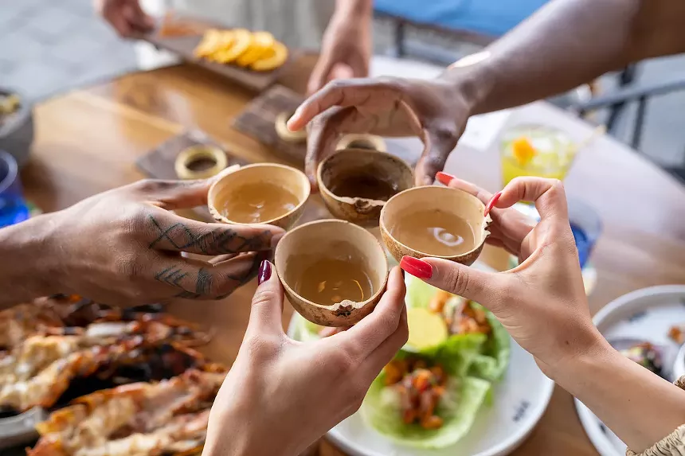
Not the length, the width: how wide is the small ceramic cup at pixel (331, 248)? 8.0cm
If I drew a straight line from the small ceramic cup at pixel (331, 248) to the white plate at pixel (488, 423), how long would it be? 19.5cm
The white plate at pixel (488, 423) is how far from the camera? 65.2cm
